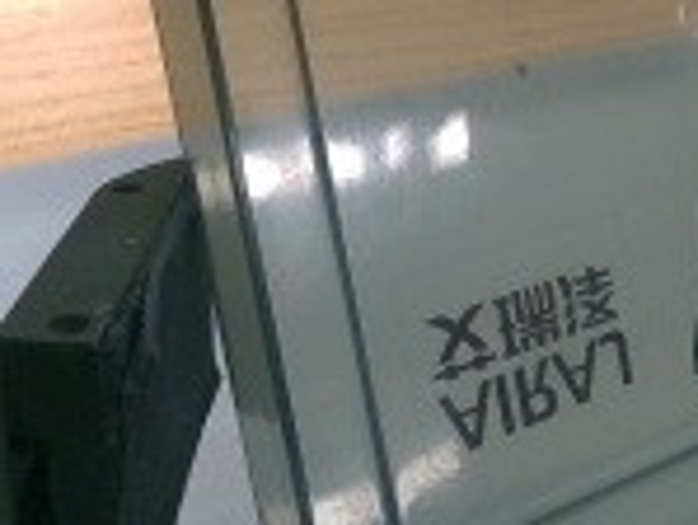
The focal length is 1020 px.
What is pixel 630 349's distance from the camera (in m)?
0.148

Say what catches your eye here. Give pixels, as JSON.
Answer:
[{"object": "lid", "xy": [672, 133]}]

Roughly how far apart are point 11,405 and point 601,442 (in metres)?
0.084

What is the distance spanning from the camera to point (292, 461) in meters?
0.110

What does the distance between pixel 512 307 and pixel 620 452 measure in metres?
0.024

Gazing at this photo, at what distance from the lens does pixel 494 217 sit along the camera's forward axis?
0.151m

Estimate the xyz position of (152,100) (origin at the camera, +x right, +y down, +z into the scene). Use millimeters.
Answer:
(-39, -32, 201)

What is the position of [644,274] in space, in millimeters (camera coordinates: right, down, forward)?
(46, 2, 159)

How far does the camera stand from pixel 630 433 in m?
0.136

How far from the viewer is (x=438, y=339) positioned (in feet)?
0.437

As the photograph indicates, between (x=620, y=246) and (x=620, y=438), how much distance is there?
0.037m

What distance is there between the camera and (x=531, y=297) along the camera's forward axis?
14.6 centimetres

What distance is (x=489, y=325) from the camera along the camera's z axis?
5.49 inches

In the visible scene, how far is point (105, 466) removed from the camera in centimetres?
7.5
